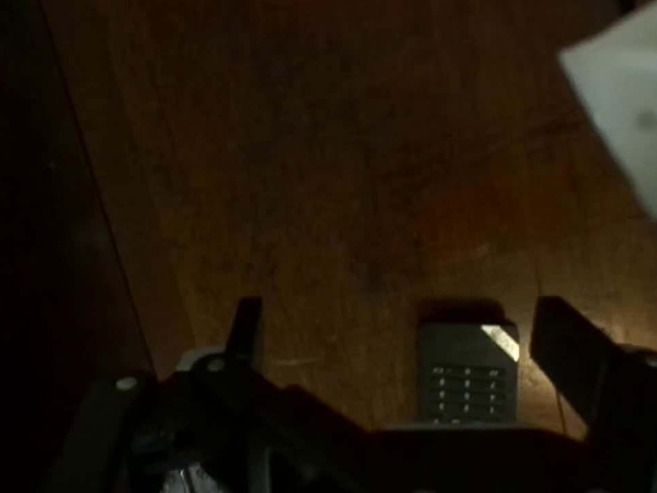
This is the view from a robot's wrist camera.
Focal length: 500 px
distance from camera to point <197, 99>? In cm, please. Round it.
approx. 32 cm
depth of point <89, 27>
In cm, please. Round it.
approx. 32 cm
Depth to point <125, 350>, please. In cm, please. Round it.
approx. 36 cm
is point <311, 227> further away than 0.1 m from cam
yes
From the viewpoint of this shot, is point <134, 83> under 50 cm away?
yes
